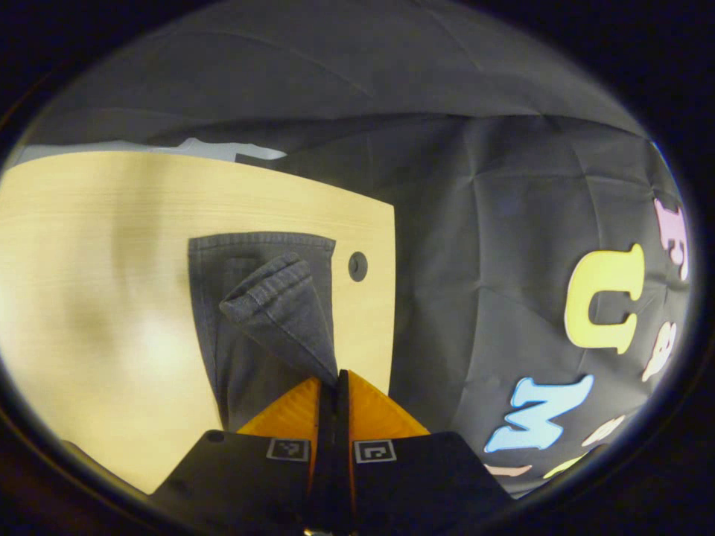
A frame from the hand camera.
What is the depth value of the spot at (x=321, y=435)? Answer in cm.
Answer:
6.7 cm
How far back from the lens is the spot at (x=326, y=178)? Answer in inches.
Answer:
42.6 in
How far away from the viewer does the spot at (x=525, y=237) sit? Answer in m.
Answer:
0.608 m
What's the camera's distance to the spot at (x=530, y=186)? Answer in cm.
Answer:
60.2 cm
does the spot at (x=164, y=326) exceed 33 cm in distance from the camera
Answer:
no
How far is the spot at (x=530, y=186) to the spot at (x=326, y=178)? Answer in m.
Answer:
0.907 m
